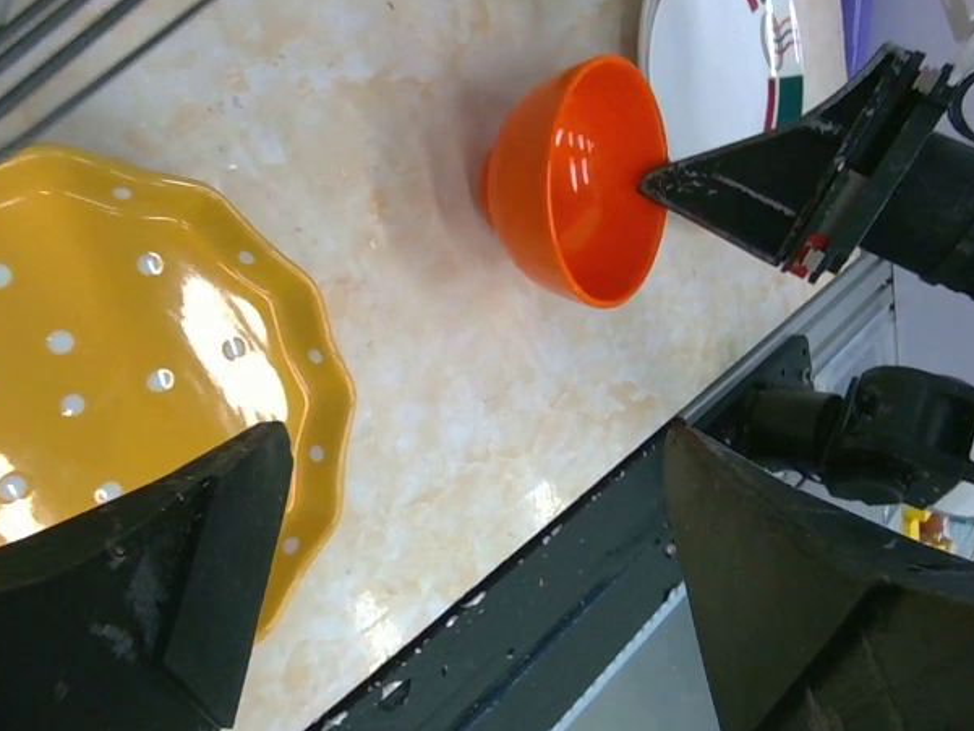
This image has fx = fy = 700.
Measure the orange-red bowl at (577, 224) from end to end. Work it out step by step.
Physical size ≈ 10.7 cm
Opposite edges: (544, 286), (621, 57)
Size in the image = √((621 − 544)² + (286 − 57)²) = 242 px
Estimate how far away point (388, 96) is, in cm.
31.4
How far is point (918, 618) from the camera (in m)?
0.064
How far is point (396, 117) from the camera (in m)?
0.318
